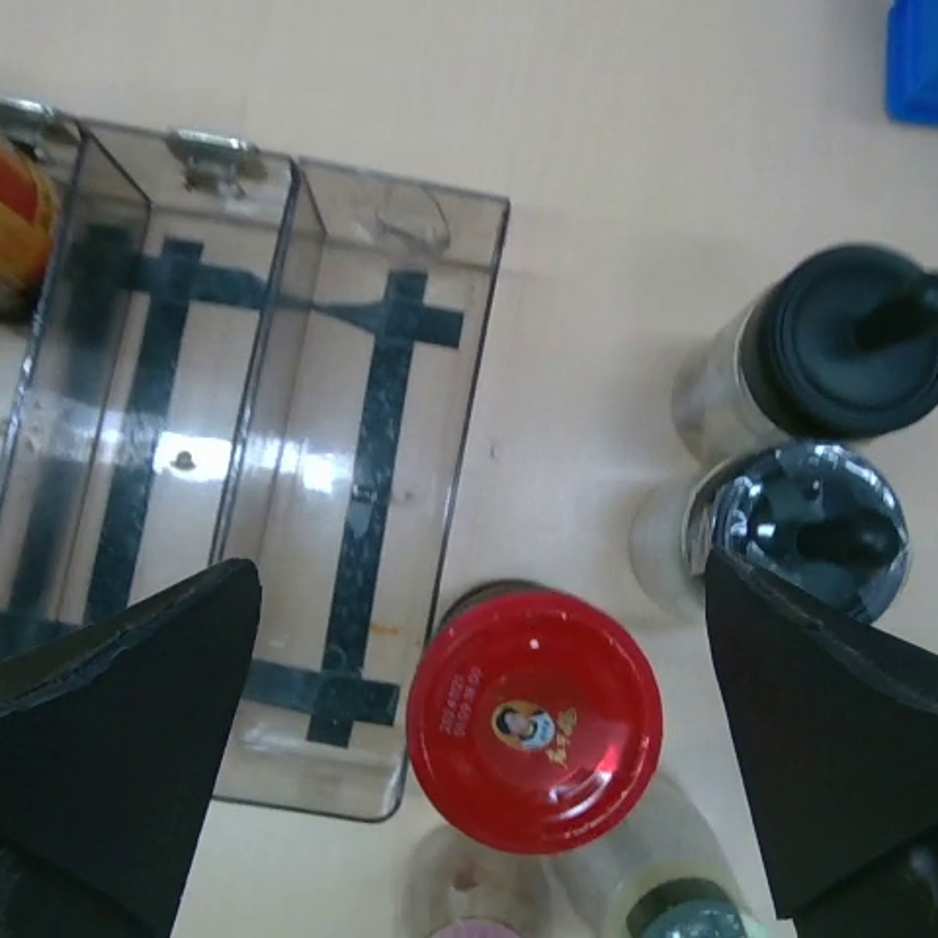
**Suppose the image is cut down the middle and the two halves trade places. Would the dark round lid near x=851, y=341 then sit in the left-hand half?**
Yes

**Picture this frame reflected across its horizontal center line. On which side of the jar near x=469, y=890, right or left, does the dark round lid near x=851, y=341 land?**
Right

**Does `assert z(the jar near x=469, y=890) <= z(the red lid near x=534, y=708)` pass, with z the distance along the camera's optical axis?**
No

